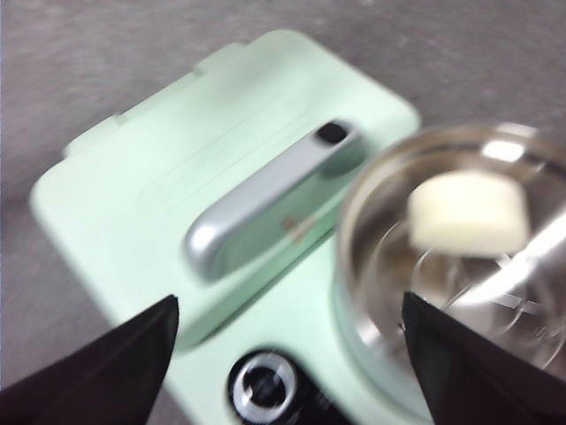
(1) What's nearer the camera in this picture, the surface at (x=119, y=265) or the surface at (x=500, y=32)? Reply in plain English.
Solution: Looking at the surface at (x=119, y=265) and the surface at (x=500, y=32), the camera sits closer to the surface at (x=119, y=265).
(2) Estimate how far from the lens the surface at (x=26, y=189) is. A rough figure will do. Reply in plain English.
Solution: Looking through the camera, the surface at (x=26, y=189) is about 380mm away.
(3) Find which of the surface at (x=275, y=189) and the surface at (x=480, y=36) lies farther from the camera. Reply in plain English.
Solution: As for the surface at (x=275, y=189) and the surface at (x=480, y=36), the farther away is the surface at (x=480, y=36).
(4) Depth estimate for the surface at (x=81, y=260), please. A rough figure will do. Reply in plain English.
Solution: In this image, the depth of the surface at (x=81, y=260) is roughly 249mm.
(5) Find the distance between the surface at (x=452, y=256) and the camera. A rough figure will do. Reply in plain English.
Solution: The z-distance from the camera to the surface at (x=452, y=256) is 225mm.
(6) How far is the surface at (x=500, y=32) to the surface at (x=452, y=256)? A rough figure will do. Reply in plain English.
Solution: The distance of the surface at (x=500, y=32) from the surface at (x=452, y=256) is about 360mm.
